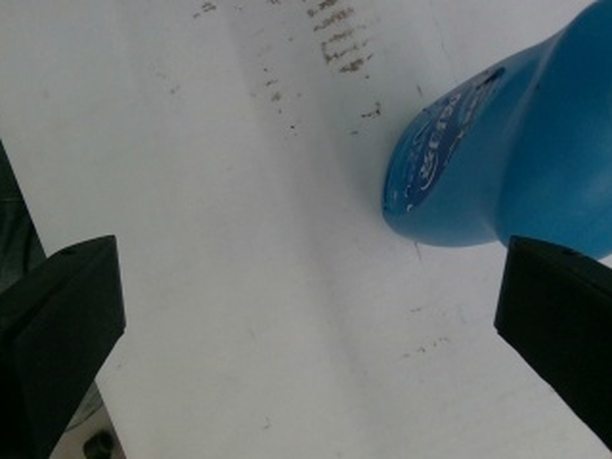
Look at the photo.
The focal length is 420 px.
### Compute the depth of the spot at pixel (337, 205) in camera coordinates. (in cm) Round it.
The spot at pixel (337, 205) is at a depth of 28 centimetres.

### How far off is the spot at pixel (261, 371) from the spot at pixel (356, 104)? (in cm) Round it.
The distance of the spot at pixel (356, 104) from the spot at pixel (261, 371) is about 19 centimetres.

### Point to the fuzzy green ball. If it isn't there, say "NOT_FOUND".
NOT_FOUND

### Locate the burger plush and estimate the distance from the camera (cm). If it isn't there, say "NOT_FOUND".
NOT_FOUND

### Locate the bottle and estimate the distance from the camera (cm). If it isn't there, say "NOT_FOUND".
(538, 161), 13 centimetres

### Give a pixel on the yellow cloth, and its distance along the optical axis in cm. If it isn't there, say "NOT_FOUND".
NOT_FOUND

